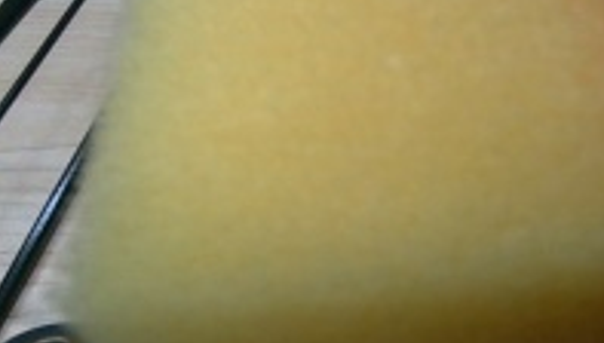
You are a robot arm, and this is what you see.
In terms of distance to the camera, between the point at [99, 65] and the point at [59, 212] the larger belongs to the point at [99, 65].
In terms of distance to the camera, between the point at [35, 280] and the point at [13, 44] the larger belongs to the point at [13, 44].
Along the camera's viewing axis, the point at [4, 218] is 0.172 m out.
Along the camera's viewing axis, the point at [7, 231] is 0.169 m out.
As the crow flies, the point at [35, 280] to the point at [10, 222] is 0.020 m.
The segment joining the point at [4, 218] and the point at [7, 231] has a length of 0.004 m.
Straight-line distance, the point at [13, 44] to the point at [59, 212]: 0.073 m.
